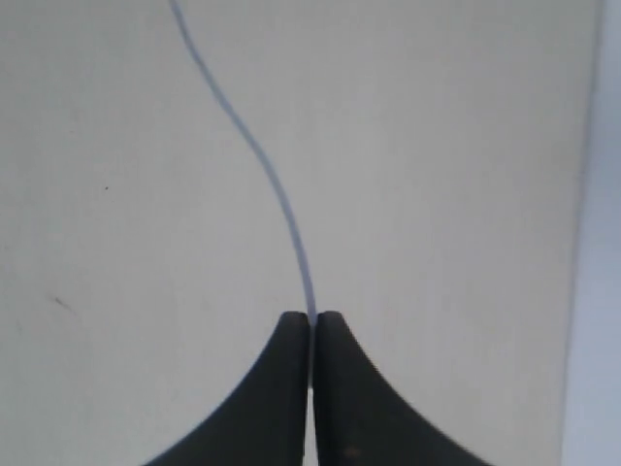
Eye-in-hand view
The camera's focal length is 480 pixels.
How far is it from the point at (450,43) over to the point at (606,180) in centimetres? Number only. 15.0
The point at (49,57) is how far from the camera in centimetres? Number only. 21.3
The point at (450,43) and the point at (605,294): how much farther off is the second one in centimetres? Number only. 6.6
I want the one farther from the camera, the point at (606,180) or the point at (278,195). point at (606,180)
Please give distance of the point at (606,81) from the point at (509,112). Use centimetres. Number only. 7.4
How far away from the viewer does the point at (509,112) sit in centimetres? Number only. 29.8
How far back from the lens is the point at (606,81) in centimetres? Number only. 31.3
